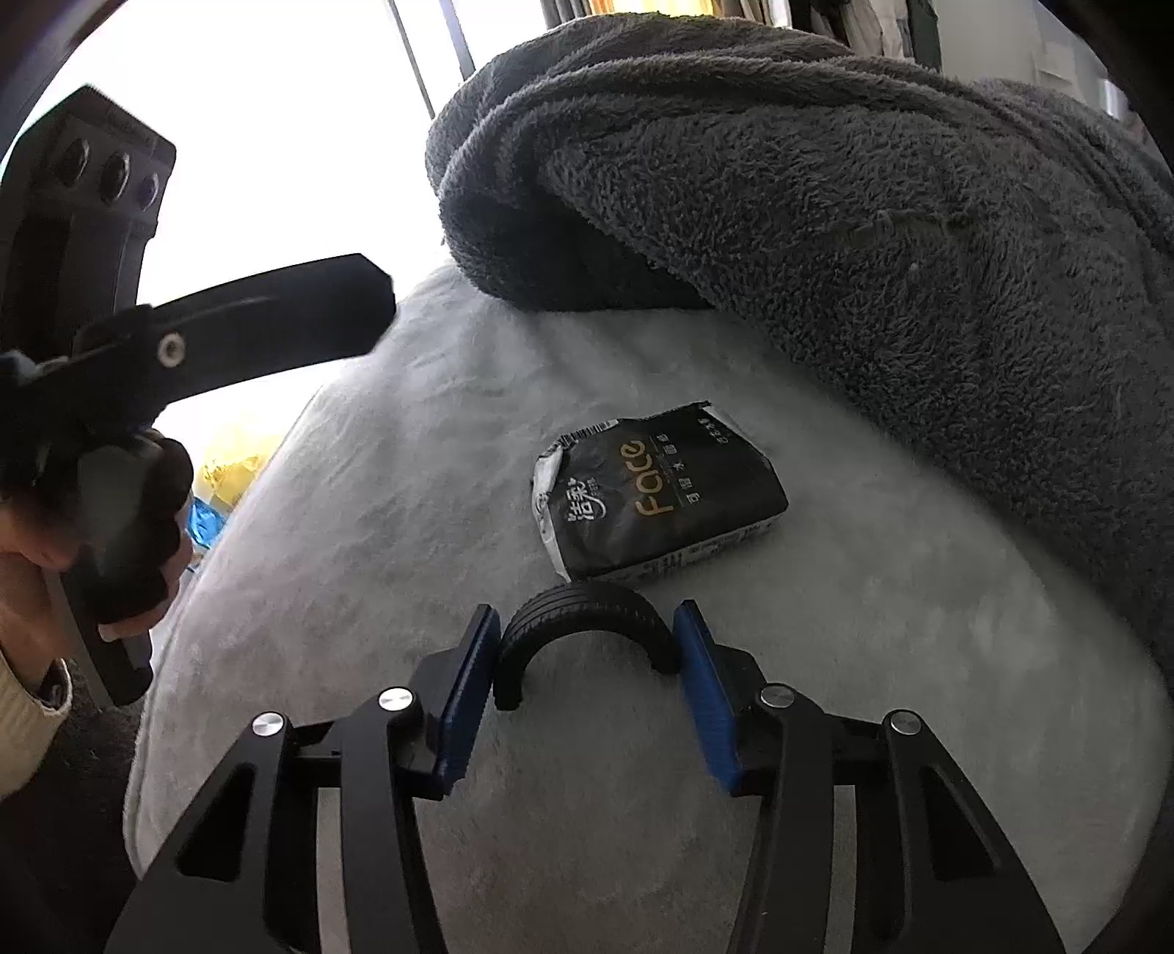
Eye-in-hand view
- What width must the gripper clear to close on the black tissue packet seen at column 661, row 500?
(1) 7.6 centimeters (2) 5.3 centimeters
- 1
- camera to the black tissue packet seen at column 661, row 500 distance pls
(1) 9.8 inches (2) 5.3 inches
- 2
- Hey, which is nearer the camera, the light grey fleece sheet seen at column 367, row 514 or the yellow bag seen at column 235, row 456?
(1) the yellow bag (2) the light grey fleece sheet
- 2
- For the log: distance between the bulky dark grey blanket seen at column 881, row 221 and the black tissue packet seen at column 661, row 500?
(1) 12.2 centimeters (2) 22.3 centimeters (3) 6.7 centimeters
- 1
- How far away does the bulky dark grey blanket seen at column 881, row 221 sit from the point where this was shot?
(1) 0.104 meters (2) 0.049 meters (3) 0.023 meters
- 1
